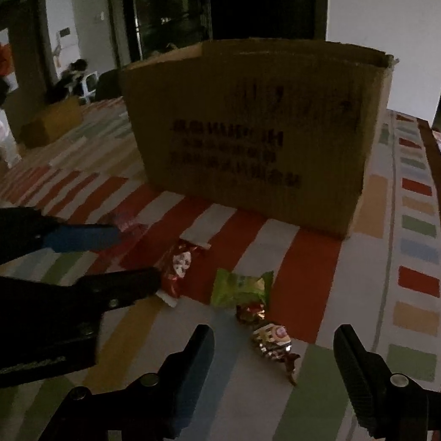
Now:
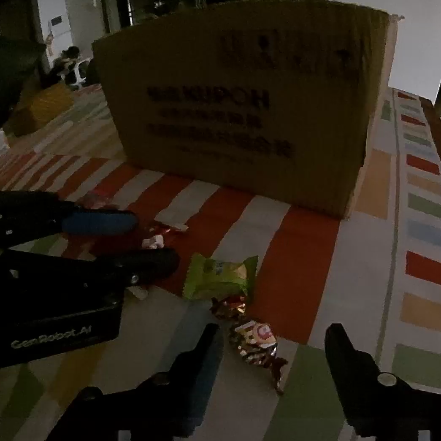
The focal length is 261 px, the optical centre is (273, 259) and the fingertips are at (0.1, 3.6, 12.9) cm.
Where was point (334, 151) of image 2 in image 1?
[336, 184]
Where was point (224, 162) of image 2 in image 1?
[240, 188]
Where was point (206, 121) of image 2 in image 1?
[227, 153]
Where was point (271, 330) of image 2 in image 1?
[286, 330]
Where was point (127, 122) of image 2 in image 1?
[152, 148]
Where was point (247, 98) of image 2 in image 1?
[263, 136]
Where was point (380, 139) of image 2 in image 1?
[378, 164]
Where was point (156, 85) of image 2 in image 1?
[182, 119]
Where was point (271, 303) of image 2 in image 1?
[284, 309]
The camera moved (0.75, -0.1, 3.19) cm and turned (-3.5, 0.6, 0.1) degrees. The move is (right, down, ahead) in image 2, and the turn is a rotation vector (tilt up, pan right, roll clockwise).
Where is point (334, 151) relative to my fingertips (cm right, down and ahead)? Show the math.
In image 1: (336, 184)
Lens distortion: too large to triangulate
Depth by eye ≈ 14.7 cm
Right of the camera ≈ 3.7 cm
Down from the camera ≈ -6.6 cm
From the fingertips = (right, down, depth) − fingertips = (3.7, -6.6, 14.7) − (0.1, 3.6, 12.9) = (3.6, -10.2, 1.8) cm
Between the fingers? no
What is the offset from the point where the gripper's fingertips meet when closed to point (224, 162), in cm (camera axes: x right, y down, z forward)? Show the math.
In image 1: (240, 188)
Lens distortion: too large to triangulate
Depth by eye ≈ 19.1 cm
Right of the camera ≈ -3.9 cm
Down from the camera ≈ -7.6 cm
From the fingertips = (right, down, depth) − fingertips = (-3.9, -7.6, 19.1) − (0.1, 3.6, 12.9) = (-4.0, -11.2, 6.2) cm
Between the fingers? no
